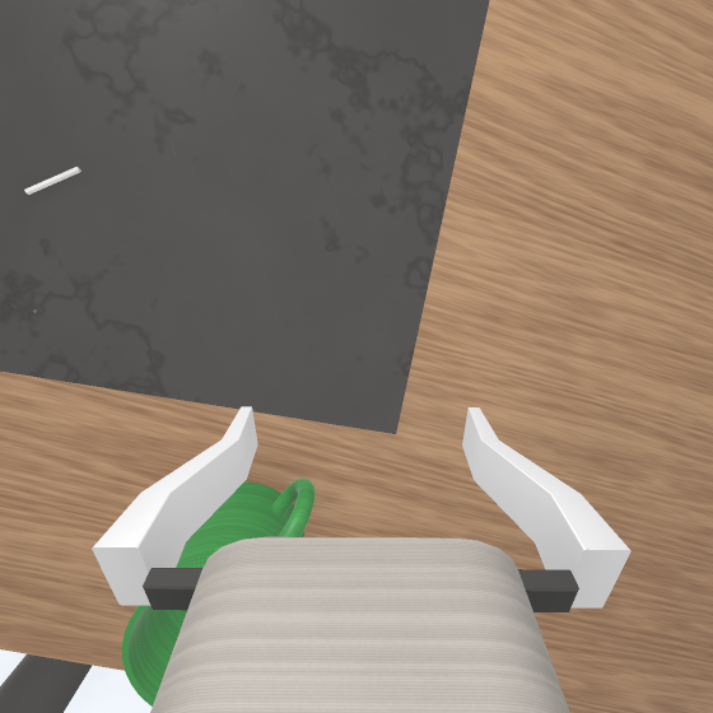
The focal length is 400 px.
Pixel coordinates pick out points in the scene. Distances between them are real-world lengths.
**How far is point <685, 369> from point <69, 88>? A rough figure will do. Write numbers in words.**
forty-five centimetres

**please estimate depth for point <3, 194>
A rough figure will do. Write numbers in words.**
twenty-four centimetres

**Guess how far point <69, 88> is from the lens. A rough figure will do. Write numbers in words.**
twenty-three centimetres

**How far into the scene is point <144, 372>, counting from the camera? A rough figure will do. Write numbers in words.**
twenty-six centimetres

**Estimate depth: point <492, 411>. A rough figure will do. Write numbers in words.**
twenty-nine centimetres

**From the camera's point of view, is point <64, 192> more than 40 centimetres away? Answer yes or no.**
no

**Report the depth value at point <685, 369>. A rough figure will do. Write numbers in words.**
thirty centimetres

